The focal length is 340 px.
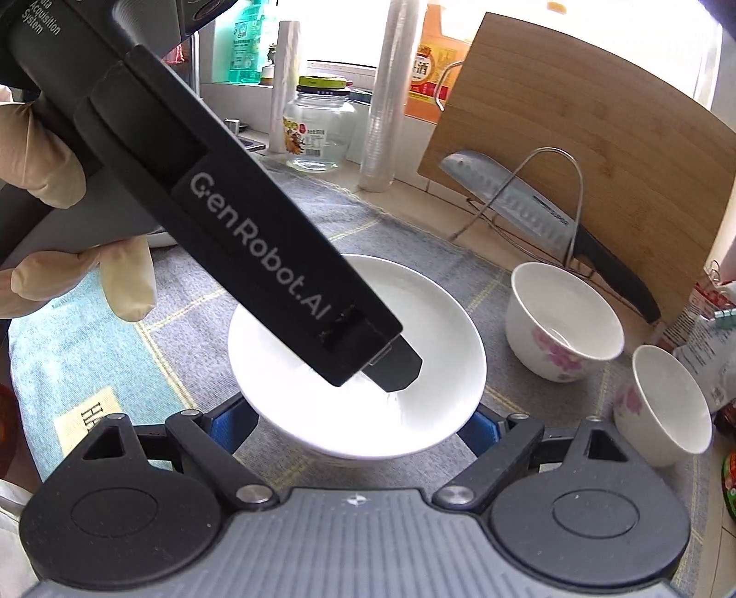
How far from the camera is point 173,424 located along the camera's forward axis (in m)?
0.078

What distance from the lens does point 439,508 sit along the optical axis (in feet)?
0.177

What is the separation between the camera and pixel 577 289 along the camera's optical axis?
264mm

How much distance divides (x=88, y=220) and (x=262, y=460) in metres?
0.148

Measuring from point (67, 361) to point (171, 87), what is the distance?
247 millimetres

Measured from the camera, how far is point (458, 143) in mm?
351

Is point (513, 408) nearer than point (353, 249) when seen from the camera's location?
Yes

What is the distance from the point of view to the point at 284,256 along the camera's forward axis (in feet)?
0.197

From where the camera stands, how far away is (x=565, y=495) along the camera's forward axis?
49 mm

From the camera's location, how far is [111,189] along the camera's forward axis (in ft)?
0.265

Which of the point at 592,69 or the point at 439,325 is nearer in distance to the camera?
the point at 439,325

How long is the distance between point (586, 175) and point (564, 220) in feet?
0.195

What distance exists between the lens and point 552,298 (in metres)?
0.276

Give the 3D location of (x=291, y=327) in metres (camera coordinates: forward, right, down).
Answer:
(0.065, -0.012, 0.002)

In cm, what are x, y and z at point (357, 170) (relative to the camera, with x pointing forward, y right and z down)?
(52.5, 0.2, -23.7)

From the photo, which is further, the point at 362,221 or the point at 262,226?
the point at 362,221

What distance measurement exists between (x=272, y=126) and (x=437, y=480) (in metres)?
0.592

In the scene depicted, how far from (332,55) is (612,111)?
24.59 inches

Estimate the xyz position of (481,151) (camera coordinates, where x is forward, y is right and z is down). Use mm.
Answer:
(338, 142, -186)

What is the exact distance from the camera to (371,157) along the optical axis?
1.429 ft

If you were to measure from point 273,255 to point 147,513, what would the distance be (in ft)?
0.174

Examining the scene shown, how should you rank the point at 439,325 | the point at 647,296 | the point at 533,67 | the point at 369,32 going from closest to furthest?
the point at 439,325 → the point at 647,296 → the point at 533,67 → the point at 369,32

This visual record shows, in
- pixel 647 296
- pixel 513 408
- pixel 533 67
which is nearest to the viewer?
pixel 513 408
